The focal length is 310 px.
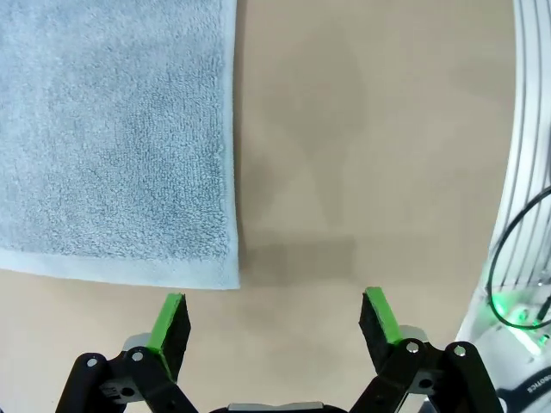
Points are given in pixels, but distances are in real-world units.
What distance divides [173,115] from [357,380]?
22.2cm

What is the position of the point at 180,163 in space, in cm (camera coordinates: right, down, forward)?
(-4.9, -2.6, 15.6)

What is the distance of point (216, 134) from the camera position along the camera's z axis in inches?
5.97

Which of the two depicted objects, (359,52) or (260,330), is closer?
(359,52)

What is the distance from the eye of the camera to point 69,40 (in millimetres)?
132

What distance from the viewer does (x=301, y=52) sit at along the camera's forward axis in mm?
138

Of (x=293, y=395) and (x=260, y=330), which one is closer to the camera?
(x=260, y=330)

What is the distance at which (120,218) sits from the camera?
16.8 cm

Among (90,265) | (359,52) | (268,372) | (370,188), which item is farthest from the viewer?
(268,372)

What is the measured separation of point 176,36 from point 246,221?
4.13 inches

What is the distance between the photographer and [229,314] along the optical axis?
18.9cm

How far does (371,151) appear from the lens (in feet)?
0.503

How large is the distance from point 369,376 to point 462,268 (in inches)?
4.23

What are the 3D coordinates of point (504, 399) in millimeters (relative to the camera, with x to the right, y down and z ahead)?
(291, 238, 264)

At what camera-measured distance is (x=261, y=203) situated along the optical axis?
0.539ft

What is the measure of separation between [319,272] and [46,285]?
0.662 feet

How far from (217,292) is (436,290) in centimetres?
14.0

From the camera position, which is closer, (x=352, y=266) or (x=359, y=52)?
(x=359, y=52)

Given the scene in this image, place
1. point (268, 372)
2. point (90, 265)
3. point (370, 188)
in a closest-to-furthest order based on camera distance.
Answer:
point (370, 188)
point (90, 265)
point (268, 372)

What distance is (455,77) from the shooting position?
0.451 feet

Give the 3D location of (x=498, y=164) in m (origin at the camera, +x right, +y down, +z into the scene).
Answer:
(0.134, -0.028, 0.152)

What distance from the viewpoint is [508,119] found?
14.2 cm

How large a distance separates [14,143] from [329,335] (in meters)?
0.248
